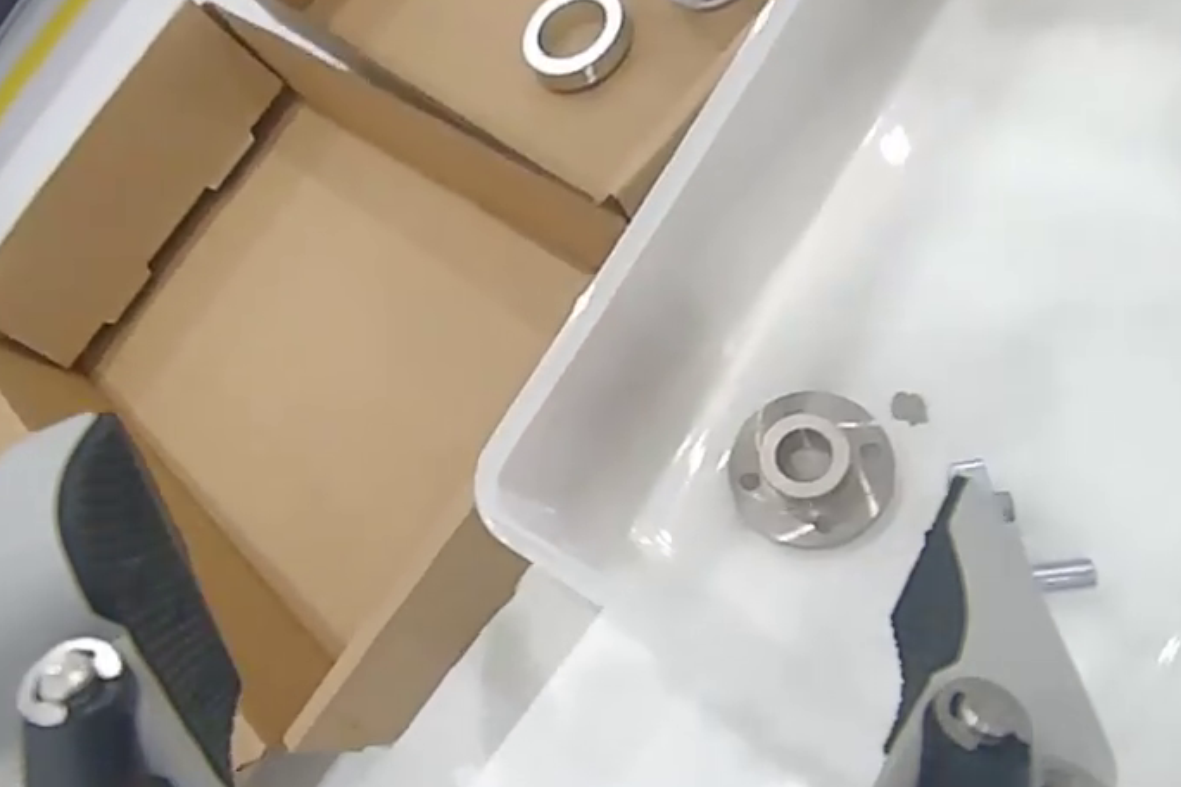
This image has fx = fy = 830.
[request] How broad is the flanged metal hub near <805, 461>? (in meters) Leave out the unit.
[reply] 0.056
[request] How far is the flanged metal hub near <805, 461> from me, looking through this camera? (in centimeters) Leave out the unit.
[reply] 28.8
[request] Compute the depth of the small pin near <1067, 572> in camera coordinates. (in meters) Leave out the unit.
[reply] 0.251
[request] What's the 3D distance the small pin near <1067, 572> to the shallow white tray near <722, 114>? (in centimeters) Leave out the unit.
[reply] 17.7
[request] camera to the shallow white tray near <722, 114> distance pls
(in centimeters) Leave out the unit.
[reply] 25.0
